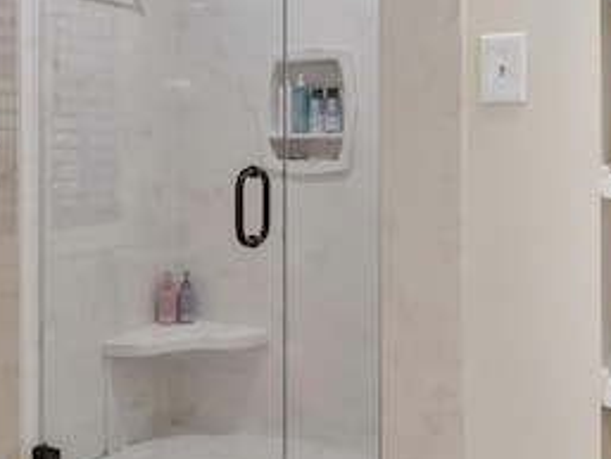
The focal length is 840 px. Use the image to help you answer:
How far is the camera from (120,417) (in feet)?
7.53

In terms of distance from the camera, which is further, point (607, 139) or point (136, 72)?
point (136, 72)

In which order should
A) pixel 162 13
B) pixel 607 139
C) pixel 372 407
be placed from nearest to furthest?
pixel 607 139, pixel 372 407, pixel 162 13

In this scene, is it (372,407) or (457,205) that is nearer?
(457,205)

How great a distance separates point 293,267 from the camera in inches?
79.7

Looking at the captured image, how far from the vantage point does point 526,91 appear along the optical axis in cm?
150

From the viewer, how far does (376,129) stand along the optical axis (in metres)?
1.76

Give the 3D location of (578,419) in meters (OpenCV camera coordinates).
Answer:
(0.47, 0.33, 1.51)

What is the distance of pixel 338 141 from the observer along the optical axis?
1941 millimetres

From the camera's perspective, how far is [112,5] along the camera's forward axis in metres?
2.19

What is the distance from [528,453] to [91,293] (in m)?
1.23

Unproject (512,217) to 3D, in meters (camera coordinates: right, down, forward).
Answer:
(0.37, -0.02, 1.53)

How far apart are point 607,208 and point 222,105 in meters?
0.99

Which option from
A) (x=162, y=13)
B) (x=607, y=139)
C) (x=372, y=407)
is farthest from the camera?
(x=162, y=13)

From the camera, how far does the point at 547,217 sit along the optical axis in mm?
1503

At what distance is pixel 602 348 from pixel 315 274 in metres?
0.72

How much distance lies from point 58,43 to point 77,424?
1.01 metres

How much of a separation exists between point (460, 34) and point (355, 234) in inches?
21.3

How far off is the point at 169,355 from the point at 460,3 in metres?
1.26

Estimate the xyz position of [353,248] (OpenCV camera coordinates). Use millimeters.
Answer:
(106, 40, 1906)

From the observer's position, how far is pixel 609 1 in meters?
1.50

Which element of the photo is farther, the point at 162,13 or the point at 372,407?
the point at 162,13

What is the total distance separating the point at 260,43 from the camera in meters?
2.04
